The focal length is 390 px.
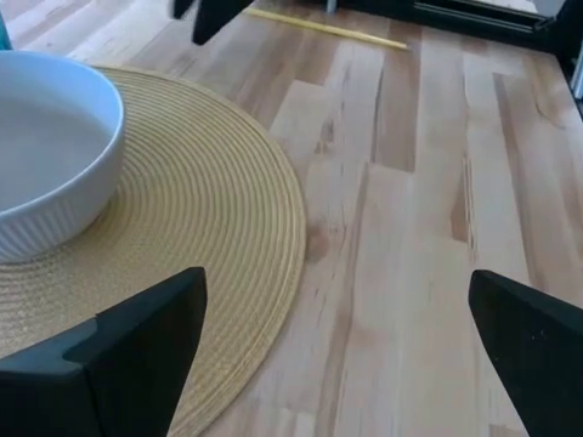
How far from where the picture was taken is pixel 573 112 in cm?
43.5

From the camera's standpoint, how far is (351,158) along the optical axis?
34.3cm

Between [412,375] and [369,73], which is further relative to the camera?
[369,73]

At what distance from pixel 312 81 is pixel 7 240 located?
31.5 centimetres

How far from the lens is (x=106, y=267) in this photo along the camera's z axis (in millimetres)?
252

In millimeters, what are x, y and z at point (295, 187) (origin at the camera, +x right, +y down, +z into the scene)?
(4, -24, 312)

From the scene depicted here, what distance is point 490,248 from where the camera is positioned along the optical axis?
29.2 centimetres

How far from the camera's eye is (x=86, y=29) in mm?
442

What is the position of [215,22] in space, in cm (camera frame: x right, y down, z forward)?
(-7.0, -18.2, 36.9)

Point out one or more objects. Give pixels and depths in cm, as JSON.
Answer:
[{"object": "bowl", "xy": [4, 135], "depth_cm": 27.2}]

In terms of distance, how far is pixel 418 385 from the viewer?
22.1cm

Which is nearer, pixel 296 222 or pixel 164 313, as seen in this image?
pixel 164 313

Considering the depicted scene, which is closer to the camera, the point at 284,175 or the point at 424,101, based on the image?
the point at 284,175

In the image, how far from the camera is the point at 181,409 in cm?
20.3

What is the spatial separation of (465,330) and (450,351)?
0.065 feet

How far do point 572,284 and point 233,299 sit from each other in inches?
9.60

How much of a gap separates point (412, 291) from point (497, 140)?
0.22 meters

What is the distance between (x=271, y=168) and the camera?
32.4cm
